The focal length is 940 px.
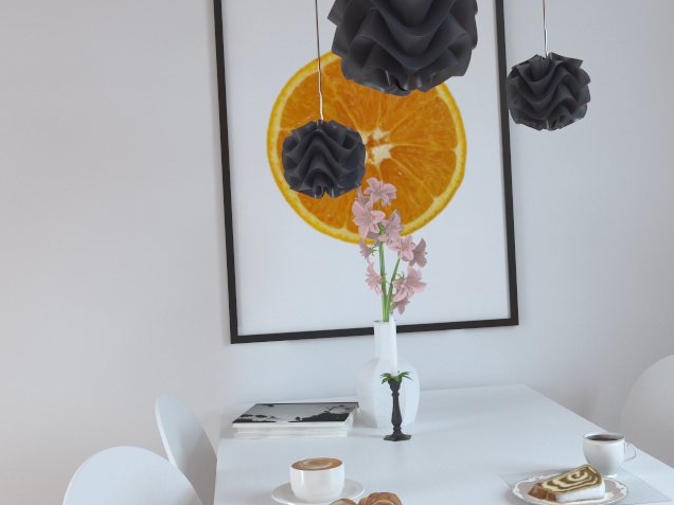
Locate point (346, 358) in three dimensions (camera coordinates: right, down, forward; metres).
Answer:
(0.03, 0.29, 2.59)

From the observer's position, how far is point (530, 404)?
7.65 feet

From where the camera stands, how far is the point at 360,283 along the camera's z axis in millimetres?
2580

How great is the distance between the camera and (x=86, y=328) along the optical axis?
2516 millimetres

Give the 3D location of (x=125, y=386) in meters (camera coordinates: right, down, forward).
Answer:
(-0.56, 0.36, 2.53)

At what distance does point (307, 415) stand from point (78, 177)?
0.91 meters

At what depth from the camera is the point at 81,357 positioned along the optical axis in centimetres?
252

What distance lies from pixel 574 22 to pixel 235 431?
147cm

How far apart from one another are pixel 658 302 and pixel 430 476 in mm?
1230

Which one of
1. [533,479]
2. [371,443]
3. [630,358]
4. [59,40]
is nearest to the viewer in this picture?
[533,479]

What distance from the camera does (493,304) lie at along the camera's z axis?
262 centimetres

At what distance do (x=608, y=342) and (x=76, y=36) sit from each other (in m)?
1.69

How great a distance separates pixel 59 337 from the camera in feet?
8.24

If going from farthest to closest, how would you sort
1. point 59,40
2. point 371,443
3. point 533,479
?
point 59,40, point 371,443, point 533,479

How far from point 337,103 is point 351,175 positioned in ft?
2.43

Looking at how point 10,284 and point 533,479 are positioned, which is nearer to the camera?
point 533,479

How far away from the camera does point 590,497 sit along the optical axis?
5.09ft

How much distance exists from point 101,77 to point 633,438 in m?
1.71

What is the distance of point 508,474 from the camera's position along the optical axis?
5.69 ft

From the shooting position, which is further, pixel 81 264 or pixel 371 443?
pixel 81 264

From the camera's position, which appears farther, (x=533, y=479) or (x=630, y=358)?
(x=630, y=358)

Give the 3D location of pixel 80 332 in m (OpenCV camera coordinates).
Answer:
(-0.68, 0.21, 2.52)

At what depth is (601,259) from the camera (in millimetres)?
2662
